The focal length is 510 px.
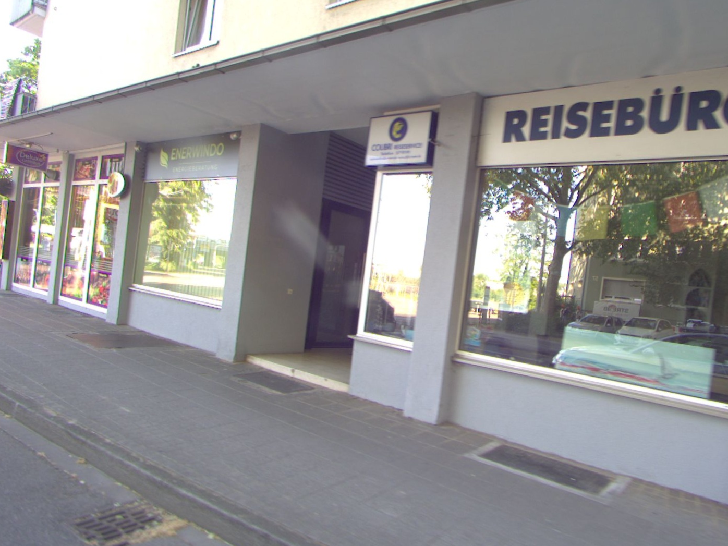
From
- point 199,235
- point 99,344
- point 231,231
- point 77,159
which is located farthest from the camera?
point 77,159

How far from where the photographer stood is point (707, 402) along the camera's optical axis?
3.59 m

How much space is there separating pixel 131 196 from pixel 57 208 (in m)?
3.33

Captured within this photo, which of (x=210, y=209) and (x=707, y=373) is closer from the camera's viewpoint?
(x=707, y=373)

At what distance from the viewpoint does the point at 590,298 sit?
9.37m

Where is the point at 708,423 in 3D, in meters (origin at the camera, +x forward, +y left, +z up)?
(3.54, -2.56, -1.08)

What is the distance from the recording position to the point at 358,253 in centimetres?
940

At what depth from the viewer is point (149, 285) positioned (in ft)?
32.8

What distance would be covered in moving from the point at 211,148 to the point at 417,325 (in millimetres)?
4608

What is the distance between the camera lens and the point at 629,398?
389 cm

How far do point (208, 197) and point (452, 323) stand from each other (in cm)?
589

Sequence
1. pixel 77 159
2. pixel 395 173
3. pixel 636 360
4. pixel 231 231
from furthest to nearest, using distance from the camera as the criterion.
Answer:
pixel 77 159
pixel 231 231
pixel 395 173
pixel 636 360

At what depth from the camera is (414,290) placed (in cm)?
550

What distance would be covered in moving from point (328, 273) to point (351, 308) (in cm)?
78

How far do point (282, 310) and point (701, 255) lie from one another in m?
6.98

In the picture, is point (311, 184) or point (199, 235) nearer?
point (311, 184)

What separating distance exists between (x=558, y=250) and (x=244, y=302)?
16.1 ft

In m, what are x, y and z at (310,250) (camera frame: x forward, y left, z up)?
(8.05, 0.80, 0.32)

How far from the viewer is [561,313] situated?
8271 millimetres

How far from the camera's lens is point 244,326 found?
726cm

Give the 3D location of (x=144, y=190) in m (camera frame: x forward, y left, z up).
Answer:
(9.80, 3.90, 1.41)

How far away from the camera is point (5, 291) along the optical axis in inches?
542
